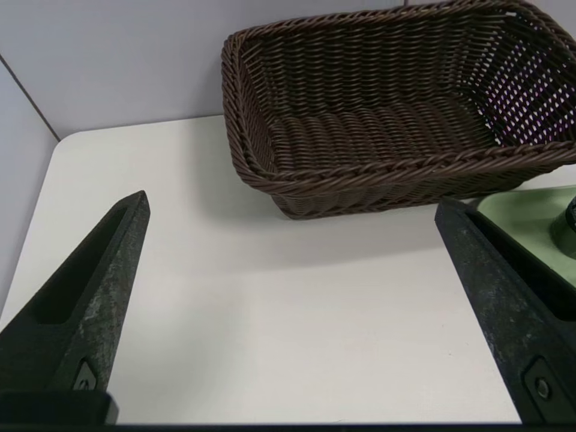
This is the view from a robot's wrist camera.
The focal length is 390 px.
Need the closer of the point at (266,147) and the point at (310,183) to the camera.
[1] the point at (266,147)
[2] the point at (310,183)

[2]

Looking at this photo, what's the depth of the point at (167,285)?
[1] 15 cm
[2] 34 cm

[2]

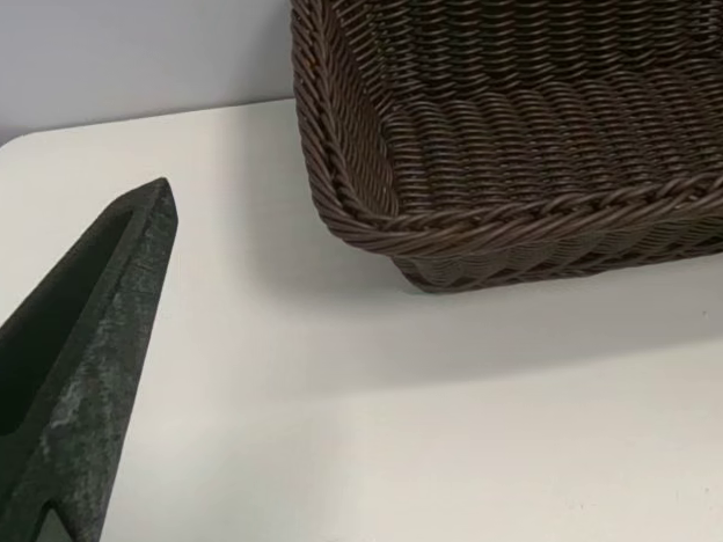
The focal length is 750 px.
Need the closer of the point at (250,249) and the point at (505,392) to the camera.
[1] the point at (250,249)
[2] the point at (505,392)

[2]

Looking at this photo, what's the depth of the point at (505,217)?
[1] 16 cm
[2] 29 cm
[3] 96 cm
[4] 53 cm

[2]

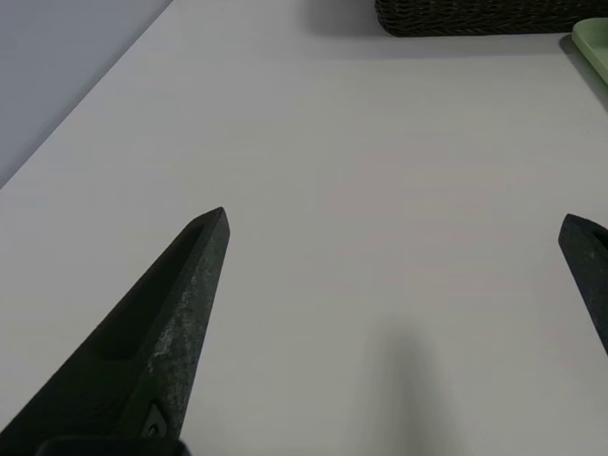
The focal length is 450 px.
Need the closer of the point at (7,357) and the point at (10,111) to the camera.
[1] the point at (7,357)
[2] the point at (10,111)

[1]

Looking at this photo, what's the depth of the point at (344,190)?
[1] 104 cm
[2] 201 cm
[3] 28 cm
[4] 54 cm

[3]

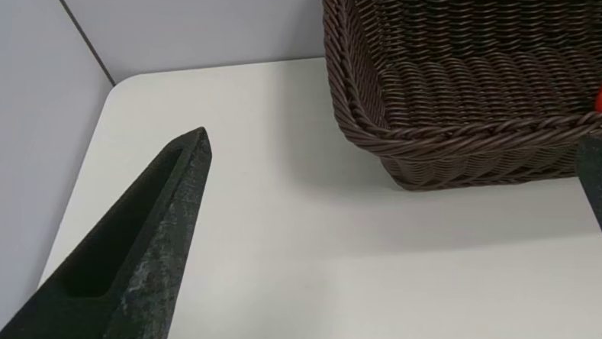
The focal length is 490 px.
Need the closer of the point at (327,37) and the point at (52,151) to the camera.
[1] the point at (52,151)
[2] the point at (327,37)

[2]

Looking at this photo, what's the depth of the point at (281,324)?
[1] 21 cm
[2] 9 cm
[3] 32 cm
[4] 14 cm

[3]

